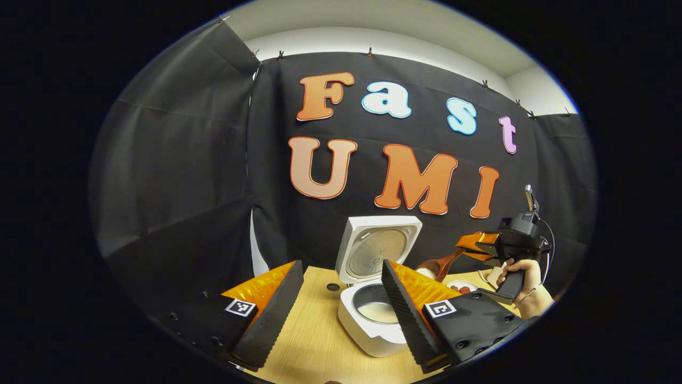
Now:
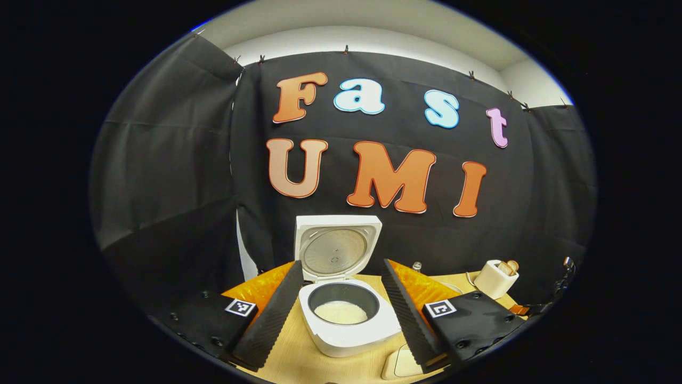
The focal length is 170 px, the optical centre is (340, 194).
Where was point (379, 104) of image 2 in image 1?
[406, 109]
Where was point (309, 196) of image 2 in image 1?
[334, 197]
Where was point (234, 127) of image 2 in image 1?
[251, 123]
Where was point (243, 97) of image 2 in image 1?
[261, 92]
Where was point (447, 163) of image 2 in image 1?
[466, 167]
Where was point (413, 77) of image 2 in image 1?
[436, 84]
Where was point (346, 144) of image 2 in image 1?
[374, 145]
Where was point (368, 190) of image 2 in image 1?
[395, 192]
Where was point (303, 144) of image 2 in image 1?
[331, 144]
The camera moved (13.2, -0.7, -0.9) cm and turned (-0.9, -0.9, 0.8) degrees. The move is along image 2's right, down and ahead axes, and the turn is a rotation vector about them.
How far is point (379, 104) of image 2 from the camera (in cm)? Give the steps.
In image 1: (406, 109)
Lens distortion: too large to triangulate
Estimated depth ≈ 64.6 cm
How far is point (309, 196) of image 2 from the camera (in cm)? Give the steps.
In image 1: (334, 197)
Lens distortion: small
Without the rotation = (334, 197) rotated by (0.9, 0.9, -0.8) degrees = (337, 194)
Disparity in x = 337 - 309 = 28 px
Pixels from centre = 337 - 340 = -3 px
Depth = (focal length · move right - pixels from centre · move ahead) / disparity = (170 · 13.2 - (-3) · (-0.9)) / 28 = (2244 - 2.7) / 28 = 2241.3 / 28 = 80.0 cm
